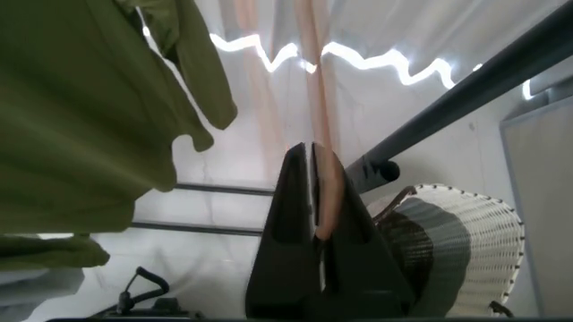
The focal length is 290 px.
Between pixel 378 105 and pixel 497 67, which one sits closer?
pixel 497 67

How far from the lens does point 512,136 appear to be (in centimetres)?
118.2

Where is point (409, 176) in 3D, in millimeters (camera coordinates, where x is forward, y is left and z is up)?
(1119, -483, -61)

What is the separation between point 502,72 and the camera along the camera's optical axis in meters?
0.159

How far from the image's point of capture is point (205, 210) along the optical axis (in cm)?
101.7

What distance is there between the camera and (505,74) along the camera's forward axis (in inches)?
6.20

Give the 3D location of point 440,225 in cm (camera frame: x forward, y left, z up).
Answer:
(84.8, -46.0, -19.1)

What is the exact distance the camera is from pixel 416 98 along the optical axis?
1.205m

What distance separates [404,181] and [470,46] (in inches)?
21.93

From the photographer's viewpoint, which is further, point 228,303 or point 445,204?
point 228,303

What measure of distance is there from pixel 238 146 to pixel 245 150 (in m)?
0.031

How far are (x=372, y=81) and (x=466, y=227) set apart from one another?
26.39 inches

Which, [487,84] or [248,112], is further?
[248,112]

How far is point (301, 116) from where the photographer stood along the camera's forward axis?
1.130 m

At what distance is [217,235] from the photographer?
1009 mm

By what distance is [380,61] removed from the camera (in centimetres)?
120.5

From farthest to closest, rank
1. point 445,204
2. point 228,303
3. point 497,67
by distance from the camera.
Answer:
point 228,303 → point 445,204 → point 497,67

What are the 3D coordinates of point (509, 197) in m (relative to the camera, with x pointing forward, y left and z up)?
(1.143, -0.897, -0.145)

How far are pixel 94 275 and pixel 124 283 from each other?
0.099 m

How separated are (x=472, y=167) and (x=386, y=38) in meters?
0.615

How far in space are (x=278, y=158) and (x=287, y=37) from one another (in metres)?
0.449

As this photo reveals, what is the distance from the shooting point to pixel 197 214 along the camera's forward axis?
1.012 meters

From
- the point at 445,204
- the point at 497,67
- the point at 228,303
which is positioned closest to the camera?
the point at 497,67
